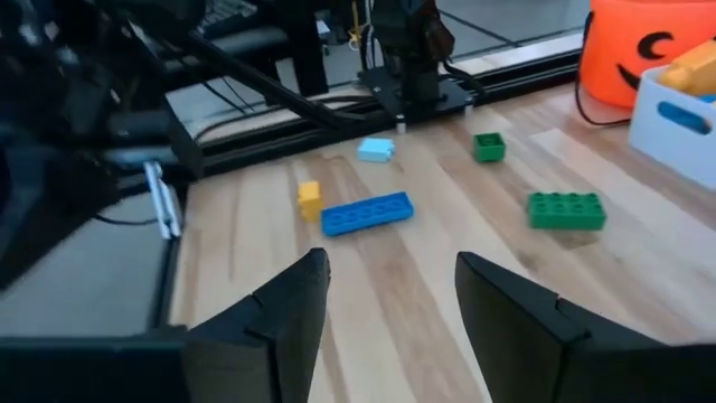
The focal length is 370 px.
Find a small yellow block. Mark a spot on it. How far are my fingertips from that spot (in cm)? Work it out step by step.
Where the fingertips would meet: at (393, 265), depth ~ 10.9 cm
Small yellow block: at (310, 198), depth ~ 39.0 cm
Forward = object depth - fingertip depth = 39.0 - 10.9 = 28.1 cm
Right of the fingertips ~ -6.1 cm
Down from the fingertips ~ -2.3 cm
Total distance = sqrt(forward**2 + right**2 + down**2) = sqrt(28.1**2 + (-6.1)**2 + (-2.3)**2) = 28.8 cm
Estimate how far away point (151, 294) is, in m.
0.36
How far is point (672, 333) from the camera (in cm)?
26.3
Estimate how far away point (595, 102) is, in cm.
51.8
